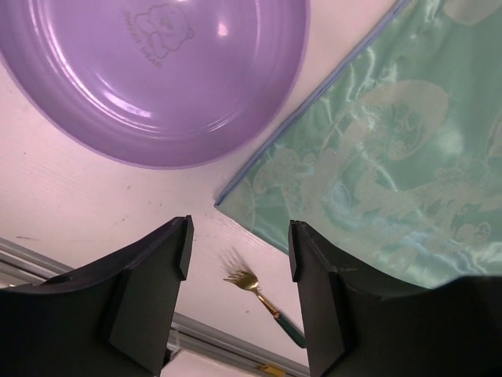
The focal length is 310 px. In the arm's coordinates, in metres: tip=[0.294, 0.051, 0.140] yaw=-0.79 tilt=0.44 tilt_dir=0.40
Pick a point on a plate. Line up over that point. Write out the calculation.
Plate: at (157, 78)
Spot straight below the gripper: (221, 150)
Error right in the image ≈ -0.044 m
Error up in the image ≈ 0.052 m
Image right, in the arm's axes = (cos(yaw), sin(yaw)) = (cos(-0.79), sin(-0.79)) = (0.704, -0.710)
Image up, in the arm's axes = (-sin(yaw), cos(yaw)) = (0.710, 0.704)
Move = error right × image right + error up × image up = -0.044 × (0.704, -0.710) + 0.052 × (0.710, 0.704) = (0.006, 0.068) m
Target = tip + move = (0.294, 0.051) + (0.006, 0.068) = (0.300, 0.119) m
Length of the move = √(0.006² + 0.068²) = 0.068 m
Lined up before moving (within 0.02 m)? 0.068 ≥ 0.02, so no
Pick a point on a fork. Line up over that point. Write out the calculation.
Fork: at (259, 294)
Spot straight below the gripper: (221, 150)
Error right in the image ≈ 0.039 m
Error up in the image ≈ -0.191 m
Image right, in the arm's axes = (cos(yaw), sin(yaw)) = (cos(-0.79), sin(-0.79)) = (0.704, -0.710)
Image up, in the arm's axes = (-sin(yaw), cos(yaw)) = (0.710, 0.704)
Move = error right × image right + error up × image up = 0.039 × (0.704, -0.710) + (-0.191) × (0.710, 0.704) = (-0.108, -0.162) m
Target = tip + move = (0.294, 0.051) + (-0.108, -0.162) = (0.186, -0.111) m
Length of the move = √((-0.108)² + (-0.162)²) = 0.195 m
Lined up before moving (within 0.02 m)? 0.195 ≥ 0.02, so no
